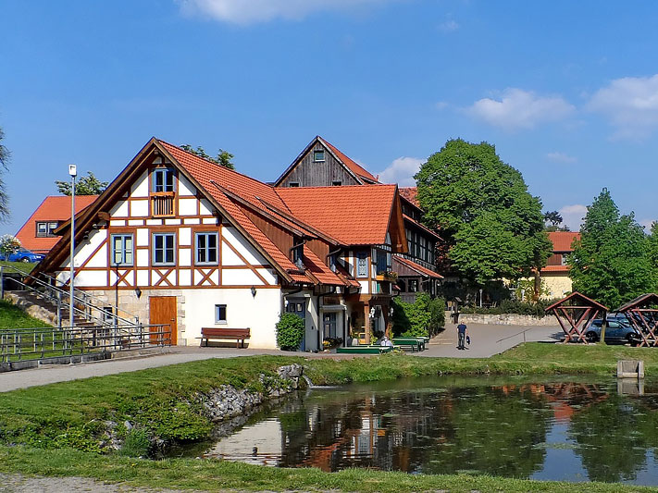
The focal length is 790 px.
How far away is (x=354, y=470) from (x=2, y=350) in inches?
687

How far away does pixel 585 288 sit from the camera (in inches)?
1907

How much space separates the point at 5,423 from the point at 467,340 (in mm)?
33812

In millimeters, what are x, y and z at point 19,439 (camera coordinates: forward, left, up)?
(15282, 5991, -3749)

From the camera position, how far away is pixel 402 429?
69.2ft

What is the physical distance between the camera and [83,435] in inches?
657

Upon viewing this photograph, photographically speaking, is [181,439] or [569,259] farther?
[569,259]

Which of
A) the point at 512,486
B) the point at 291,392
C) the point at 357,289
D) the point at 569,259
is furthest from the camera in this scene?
the point at 569,259

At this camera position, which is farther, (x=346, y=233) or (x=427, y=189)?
(x=427, y=189)

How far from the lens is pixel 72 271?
106 feet

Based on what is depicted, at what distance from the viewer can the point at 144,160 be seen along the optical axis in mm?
39143

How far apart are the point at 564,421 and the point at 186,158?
24.7 m

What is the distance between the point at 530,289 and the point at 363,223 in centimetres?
3519

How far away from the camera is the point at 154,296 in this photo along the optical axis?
129 ft

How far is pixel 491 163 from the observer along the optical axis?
69549mm

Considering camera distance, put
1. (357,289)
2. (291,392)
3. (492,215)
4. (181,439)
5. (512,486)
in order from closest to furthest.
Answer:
(512,486)
(181,439)
(291,392)
(357,289)
(492,215)

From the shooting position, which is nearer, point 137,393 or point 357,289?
point 137,393

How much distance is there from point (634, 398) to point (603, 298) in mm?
21855

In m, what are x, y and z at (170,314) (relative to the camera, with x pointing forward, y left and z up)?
(39.01, 7.84, -3.39)

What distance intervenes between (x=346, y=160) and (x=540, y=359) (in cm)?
2965

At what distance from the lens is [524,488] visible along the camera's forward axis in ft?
38.8

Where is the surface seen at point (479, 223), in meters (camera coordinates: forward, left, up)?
(66.75, -12.81, 1.96)

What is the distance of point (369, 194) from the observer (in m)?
48.0
